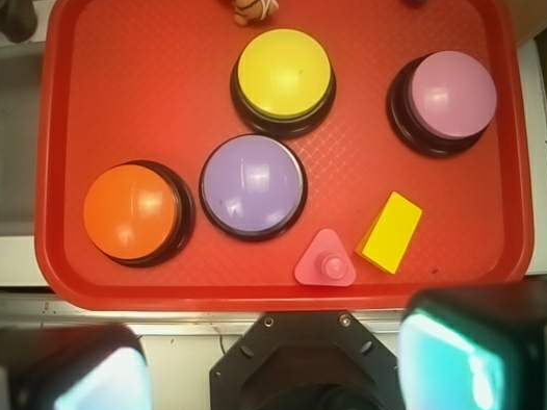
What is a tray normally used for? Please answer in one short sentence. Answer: A tray is normally used for holding or carrying items.
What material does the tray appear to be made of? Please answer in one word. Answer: Plastic
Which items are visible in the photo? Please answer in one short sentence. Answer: The photo shows a red tray holding several round coloured buttons, a yellow block, a pink triangular piece with a knob and a partly visible small figure, with parts of a gripper at the bottom.
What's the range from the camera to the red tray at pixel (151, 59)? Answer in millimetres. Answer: 294
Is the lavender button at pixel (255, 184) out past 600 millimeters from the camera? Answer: no
